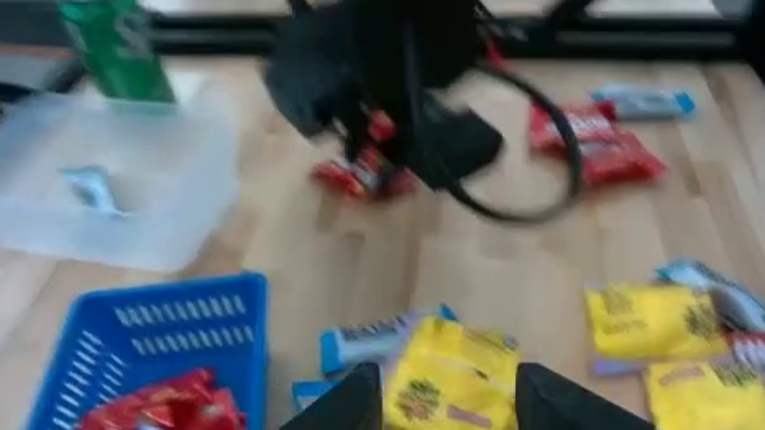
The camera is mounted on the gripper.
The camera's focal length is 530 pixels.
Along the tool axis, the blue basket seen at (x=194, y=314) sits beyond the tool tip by 0.200 m.
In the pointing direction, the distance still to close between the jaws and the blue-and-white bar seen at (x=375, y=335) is 0.209 m.
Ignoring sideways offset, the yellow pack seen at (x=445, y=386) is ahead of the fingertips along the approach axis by 0.158 m.
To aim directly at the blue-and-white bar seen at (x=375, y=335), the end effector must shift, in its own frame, down.
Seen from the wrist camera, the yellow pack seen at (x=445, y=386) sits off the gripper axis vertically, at 0.092 m down.
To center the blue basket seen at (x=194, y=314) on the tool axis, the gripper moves 0.136 m to the left and 0.067 m down.
